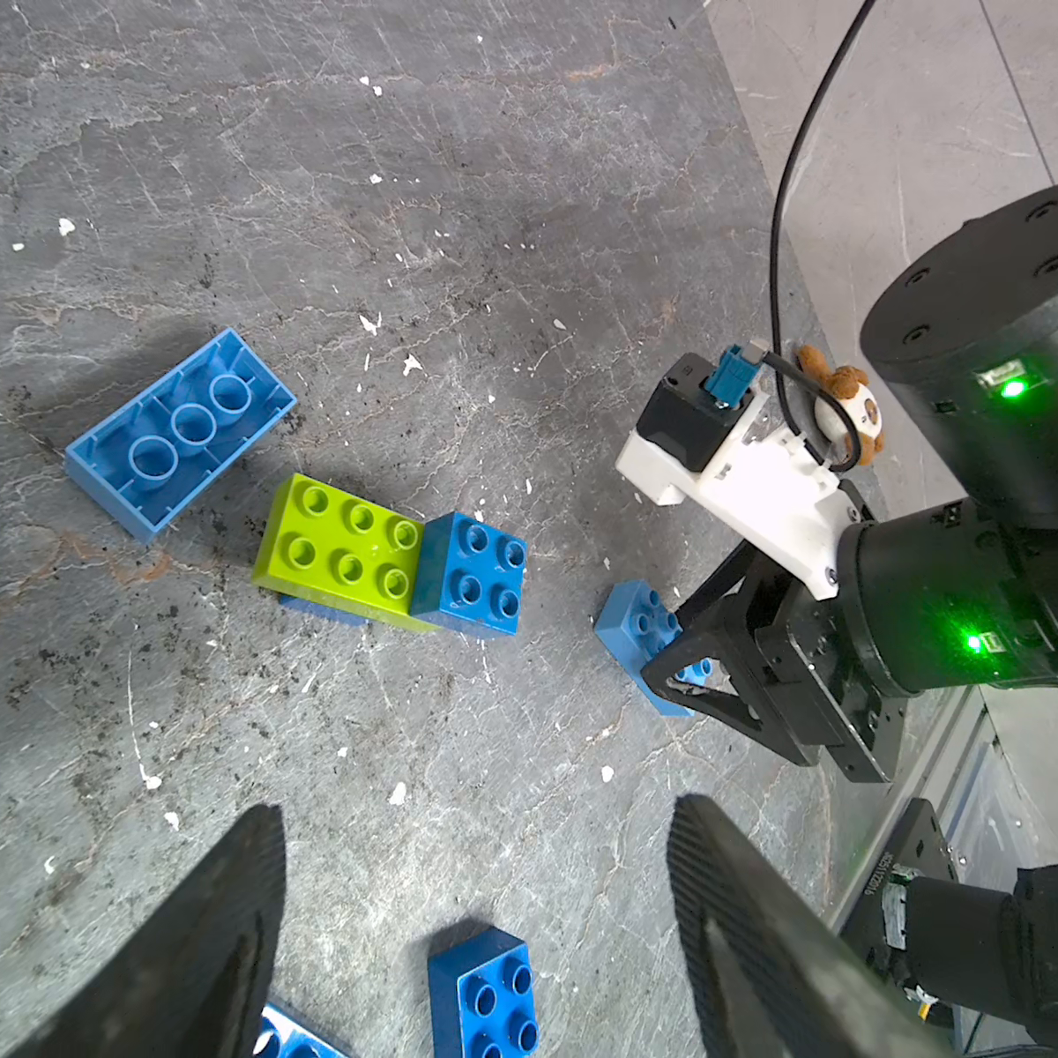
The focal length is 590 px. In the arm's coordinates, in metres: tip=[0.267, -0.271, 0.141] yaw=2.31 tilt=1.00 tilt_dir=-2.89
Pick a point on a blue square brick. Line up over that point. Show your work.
Blue square brick: at (476, 571)
Going straight down, the gripper lands at: (249, 797)
Error right in the image ≈ 0.047 m
Error up in the image ≈ 0.063 m
Image right, in the arm's axes = (cos(yaw), sin(yaw)) = (cos(2.31), sin(2.31)) = (-0.674, 0.739)
Image up, in the arm's axes = (-sin(yaw), cos(yaw)) = (-0.739, -0.674)
Move = error right · image right + error up · image up = 0.047 · (-0.674, 0.739) + 0.063 · (-0.739, -0.674) = (-0.078, -0.008) m
New position = tip + move = (0.267, -0.271) + (-0.078, -0.008) = (0.189, -0.279) m
Distance to move = √((-0.078)² + (-0.008)²) = 0.078 m
Already lined up (within 0.02 m)? 0.078 ≥ 0.02, so no
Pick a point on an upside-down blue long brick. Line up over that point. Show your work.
Upside-down blue long brick: at (179, 430)
Going straight down, the gripper lands at: (249, 797)
Error right in the image ≈ -0.041 m
Error up in the image ≈ 0.100 m
Image right, in the arm's axes = (cos(yaw), sin(yaw)) = (cos(2.31), sin(2.31)) = (-0.674, 0.739)
Image up, in the arm's axes = (-sin(yaw), cos(yaw)) = (-0.739, -0.674)
Move = error right · image right + error up · image up = -0.041 · (-0.674, 0.739) + 0.100 · (-0.739, -0.674) = (-0.046, -0.098) m
New position = tip + move = (0.267, -0.271) + (-0.046, -0.098) = (0.221, -0.369) m
Distance to move = √((-0.046)² + (-0.098)²) = 0.108 m
Already lined up (within 0.02 m)? 0.108 ≥ 0.02, so no
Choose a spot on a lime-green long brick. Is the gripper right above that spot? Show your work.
Lime-green long brick: at (340, 545)
Going straight down, the gripper lands at: (249, 797)
Error right in the image ≈ 0.007 m
Error up in the image ≈ 0.070 m
Image right, in the arm's axes = (cos(yaw), sin(yaw)) = (cos(2.31), sin(2.31)) = (-0.674, 0.739)
Image up, in the arm's axes = (-sin(yaw), cos(yaw)) = (-0.739, -0.674)
Move = error right · image right + error up · image up = 0.007 · (-0.674, 0.739) + 0.070 · (-0.739, -0.674) = (-0.056, -0.042) m
New position = tip + move = (0.267, -0.271) + (-0.056, -0.042) = (0.211, -0.313) m
Distance to move = √((-0.056)² + (-0.042)²) = 0.070 m
Lined up (within 0.02 m)? 0.070 ≥ 0.02, so no
